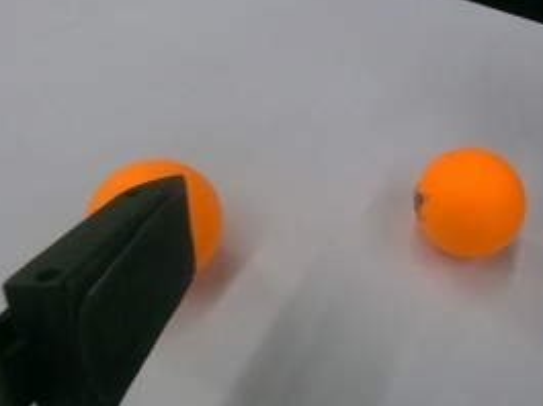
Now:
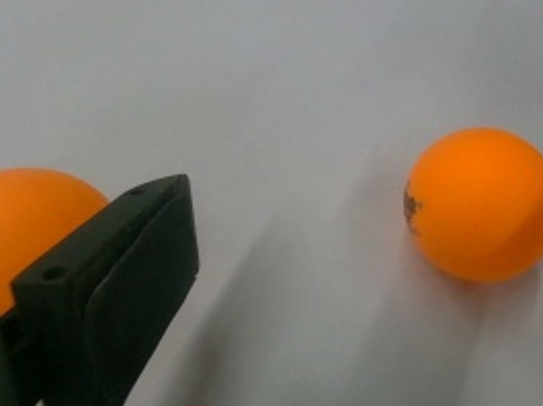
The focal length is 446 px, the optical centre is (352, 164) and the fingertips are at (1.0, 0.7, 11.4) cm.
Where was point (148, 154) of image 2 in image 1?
[219, 170]
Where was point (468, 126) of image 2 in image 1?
[462, 146]
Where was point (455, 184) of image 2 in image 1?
[452, 182]
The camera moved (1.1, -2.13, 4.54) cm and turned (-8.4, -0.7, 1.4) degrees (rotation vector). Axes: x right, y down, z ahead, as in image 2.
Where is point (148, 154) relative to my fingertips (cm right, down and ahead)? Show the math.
Same point in image 1: (219, 170)
Lens distortion: small
Without the rotation = (219, 170) rotated by (8.4, 0.7, -1.4) degrees = (223, 108)
Shift in x = 223 − 148 = 75 px
Pixels from centre = 223 − 352 = -129 px
Depth = (focal length × move right − pixels from centre × move ahead) / shift = (446 × 1.1 − (-129) × 4.54) / 75 = (490.6 − (-585.66)) / 75 = 1076.26 / 75 = 14.4 cm
Right of the camera = (x − centre x) × depth / focal length = (148 − 352) × 14.4 / 446 = -6.6 cm
Down from the camera = (y − centre y) × depth / focal length = (154 − 164) × 14.4 / 446 = -0.3 cm
From the fingertips = (right, down, depth) − fingertips = (-6.6, -0.3, 14.4) − (1.0, 0.7, 11.4) = (-7.6, -1.0, 3.0) cm
Between the fingers? no
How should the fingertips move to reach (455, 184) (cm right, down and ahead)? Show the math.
Same point in image 1: (452, 182)
Lens distortion: small
Without the rotation = (452, 182) rotated by (8.4, 0.7, -1.4) degrees = (458, 114)
Shift in y = 114 − 184 = -70 px
Pixels from centre = 114 − 164 = -50 px
Depth = (focal length × move down − pixels from centre × move ahead) / shift = (446 × (-2.13) − (-50) × 4.54) / (-70) = (-949.98 − (-227)) / (-70) = -722.98 / (-70) = 10.3 cm
Right of the camera = (x − centre x) × depth / focal length = (455 − 352) × 10.3 / 446 = 2.4 cm
Down from the camera = (y − centre y) × depth / focal length = (184 − 164) × 10.3 / 446 = 0.5 cm
From the fingertips = (right, down, depth) − fingertips = (2.4, 0.5, 10.3) − (1.0, 0.7, 11.4) = (1.4, -0.2, -1.1) cm
Between the fingers? yes
